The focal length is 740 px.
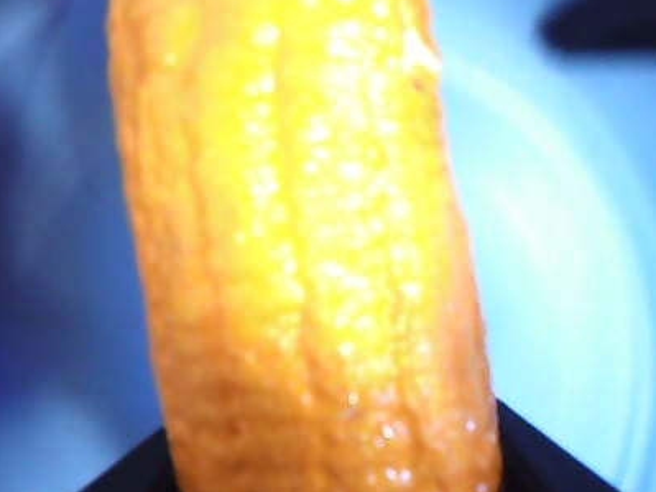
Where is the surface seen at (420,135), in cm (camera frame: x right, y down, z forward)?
(1.2, -1.4, 9.4)

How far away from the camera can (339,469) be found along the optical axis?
3.54 inches

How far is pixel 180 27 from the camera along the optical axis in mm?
89

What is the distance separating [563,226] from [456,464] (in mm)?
143

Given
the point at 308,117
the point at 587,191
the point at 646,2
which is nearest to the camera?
the point at 308,117

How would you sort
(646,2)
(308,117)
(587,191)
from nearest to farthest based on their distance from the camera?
(308,117)
(646,2)
(587,191)

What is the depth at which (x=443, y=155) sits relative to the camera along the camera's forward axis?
98 millimetres

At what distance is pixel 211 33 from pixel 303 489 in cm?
5.5

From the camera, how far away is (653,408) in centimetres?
23.1

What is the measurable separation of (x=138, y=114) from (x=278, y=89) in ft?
0.06

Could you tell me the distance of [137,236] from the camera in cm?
9.6

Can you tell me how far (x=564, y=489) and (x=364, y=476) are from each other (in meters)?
0.02

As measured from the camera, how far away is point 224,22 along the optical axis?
0.09m

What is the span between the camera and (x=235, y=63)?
0.09 metres

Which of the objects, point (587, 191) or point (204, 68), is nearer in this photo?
point (204, 68)

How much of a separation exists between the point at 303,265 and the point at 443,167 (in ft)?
0.08

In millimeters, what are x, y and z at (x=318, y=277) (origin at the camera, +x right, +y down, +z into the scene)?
(-1, 4, 88)

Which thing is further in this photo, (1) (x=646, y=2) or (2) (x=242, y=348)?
(1) (x=646, y=2)

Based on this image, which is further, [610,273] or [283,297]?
[610,273]

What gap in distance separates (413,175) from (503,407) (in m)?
0.04

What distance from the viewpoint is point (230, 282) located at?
0.09 m

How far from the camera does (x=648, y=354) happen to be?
23.2 centimetres

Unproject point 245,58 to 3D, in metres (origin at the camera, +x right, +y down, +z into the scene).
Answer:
(-0.010, -0.022, 0.087)
